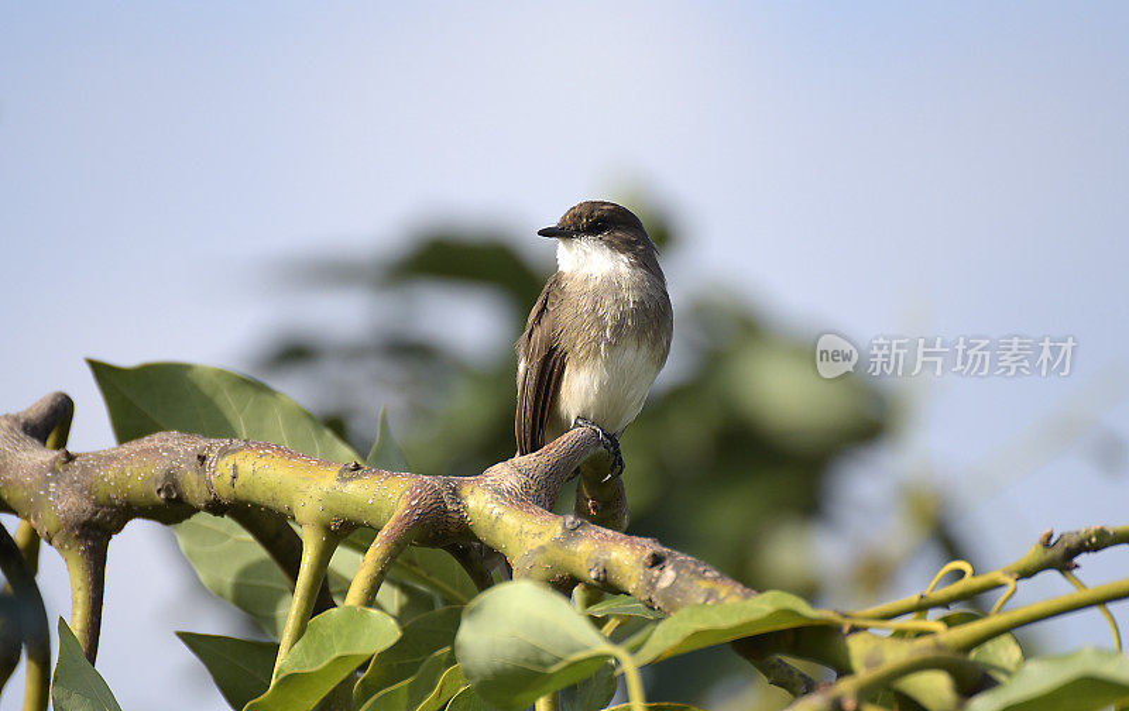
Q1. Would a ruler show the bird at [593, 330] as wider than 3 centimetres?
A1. yes

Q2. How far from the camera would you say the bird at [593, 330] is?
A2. The bird at [593, 330] appears at a camera distance of 76.8 centimetres.

